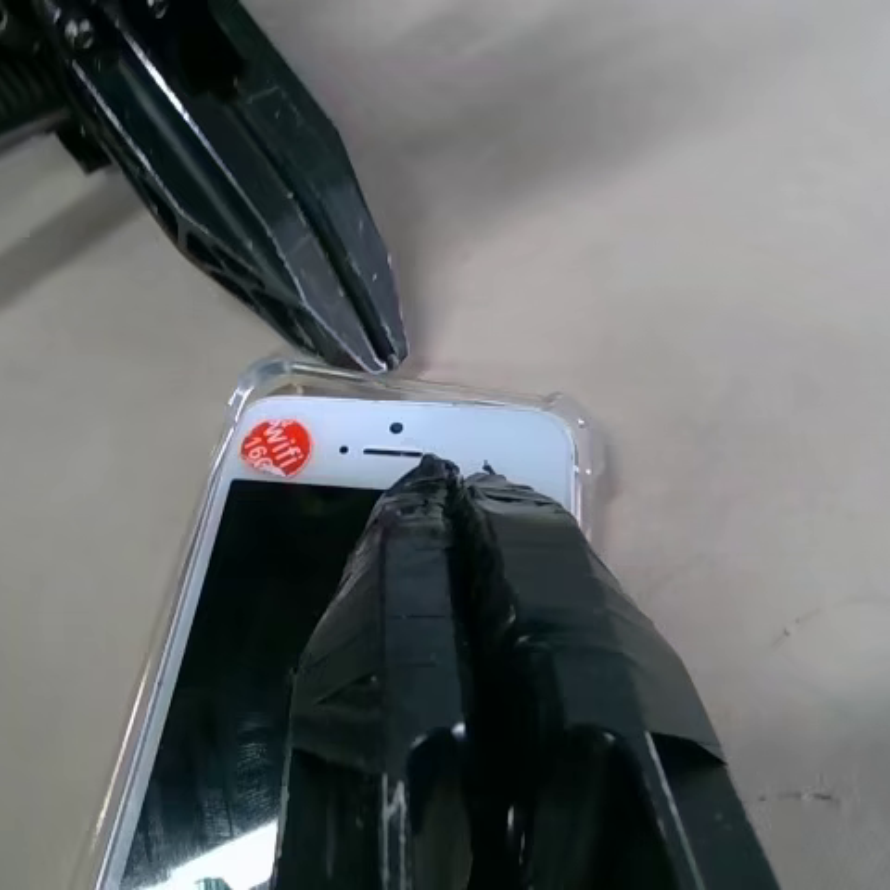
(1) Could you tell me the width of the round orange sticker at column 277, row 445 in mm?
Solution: 11
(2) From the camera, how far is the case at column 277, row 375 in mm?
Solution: 124
